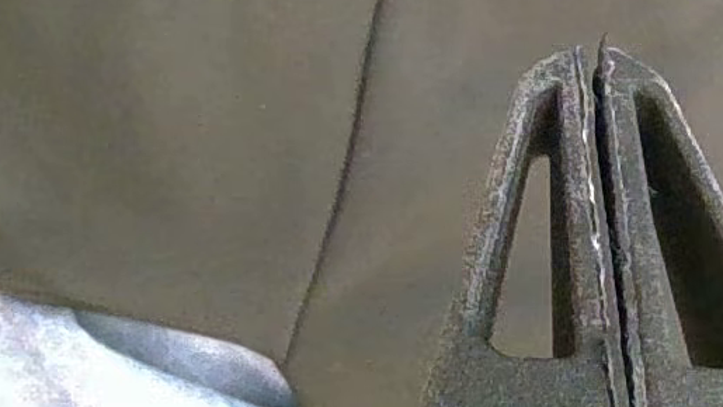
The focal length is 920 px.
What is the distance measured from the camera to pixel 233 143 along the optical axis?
0.267 m

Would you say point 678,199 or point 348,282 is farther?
point 348,282

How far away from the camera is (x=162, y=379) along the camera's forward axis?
0.277 meters

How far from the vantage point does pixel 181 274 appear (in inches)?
10.70

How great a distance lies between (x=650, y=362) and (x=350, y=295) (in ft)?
0.687

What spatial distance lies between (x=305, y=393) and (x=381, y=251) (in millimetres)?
47

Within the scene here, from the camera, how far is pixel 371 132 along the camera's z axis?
0.909 feet

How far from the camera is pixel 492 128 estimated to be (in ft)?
0.954

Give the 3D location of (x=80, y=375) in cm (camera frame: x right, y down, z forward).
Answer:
(-7.6, 4.7, 27.3)

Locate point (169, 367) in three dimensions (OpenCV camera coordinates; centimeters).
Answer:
(-5.5, 4.7, 28.6)

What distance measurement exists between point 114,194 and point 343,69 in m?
0.072

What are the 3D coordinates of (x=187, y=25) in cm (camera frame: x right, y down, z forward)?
(-4.7, -4.9, 25.7)

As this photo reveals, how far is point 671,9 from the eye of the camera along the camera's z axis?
30.3 cm

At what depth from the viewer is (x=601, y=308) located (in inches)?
3.34

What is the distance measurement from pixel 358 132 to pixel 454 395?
0.200 meters

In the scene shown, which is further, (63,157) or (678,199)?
(63,157)

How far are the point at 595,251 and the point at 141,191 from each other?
0.194 metres

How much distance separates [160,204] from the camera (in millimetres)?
267

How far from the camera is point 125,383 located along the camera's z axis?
27.4cm

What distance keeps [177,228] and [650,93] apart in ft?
0.605
